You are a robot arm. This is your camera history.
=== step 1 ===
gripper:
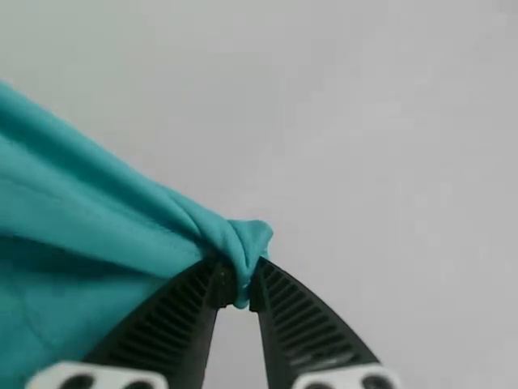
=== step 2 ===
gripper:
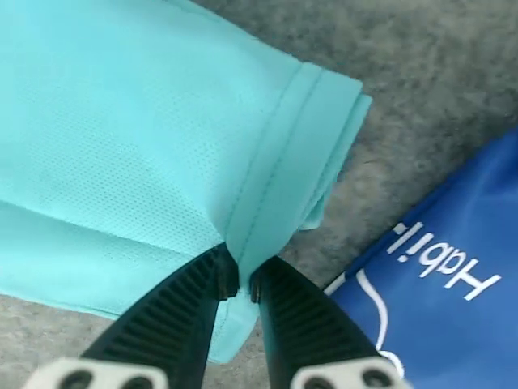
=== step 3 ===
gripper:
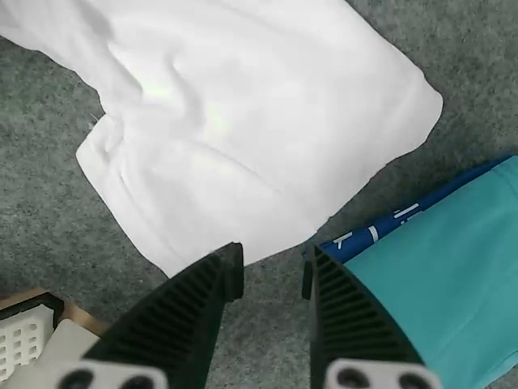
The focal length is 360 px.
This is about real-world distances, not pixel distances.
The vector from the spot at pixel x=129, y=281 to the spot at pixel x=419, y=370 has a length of 0.23 metres.
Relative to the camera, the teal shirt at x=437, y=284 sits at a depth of 0.25 metres.
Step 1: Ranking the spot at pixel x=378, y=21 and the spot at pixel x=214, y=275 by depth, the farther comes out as the spot at pixel x=378, y=21.
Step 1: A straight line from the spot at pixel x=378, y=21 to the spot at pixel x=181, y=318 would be 0.37 metres long.
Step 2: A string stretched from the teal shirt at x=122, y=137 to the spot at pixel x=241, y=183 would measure 0.05 metres.
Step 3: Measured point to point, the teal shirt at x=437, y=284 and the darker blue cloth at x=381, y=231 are 0.05 metres apart.
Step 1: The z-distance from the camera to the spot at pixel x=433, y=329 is 0.35 metres.
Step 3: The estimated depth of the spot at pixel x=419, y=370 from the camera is 0.08 metres.
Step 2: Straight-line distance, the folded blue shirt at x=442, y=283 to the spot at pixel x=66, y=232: 0.16 metres.
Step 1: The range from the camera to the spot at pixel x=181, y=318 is 0.10 metres.
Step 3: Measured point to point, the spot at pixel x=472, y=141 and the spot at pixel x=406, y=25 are 0.10 metres apart.
